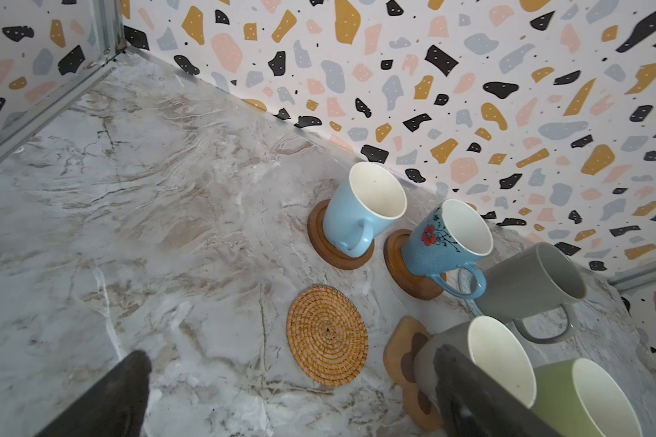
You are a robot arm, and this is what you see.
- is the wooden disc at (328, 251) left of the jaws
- No.
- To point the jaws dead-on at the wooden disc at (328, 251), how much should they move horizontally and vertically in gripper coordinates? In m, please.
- 0.053 m to the right / 0.159 m down.
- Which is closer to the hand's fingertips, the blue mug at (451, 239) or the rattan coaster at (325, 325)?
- The rattan coaster.
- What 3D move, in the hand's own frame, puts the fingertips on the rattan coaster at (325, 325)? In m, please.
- 0.043 m to the right / 0.200 m down / 0.187 m forward.
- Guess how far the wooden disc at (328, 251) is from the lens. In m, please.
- Approximately 0.408 m.
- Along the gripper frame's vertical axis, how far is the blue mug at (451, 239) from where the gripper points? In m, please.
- 0.119 m down.
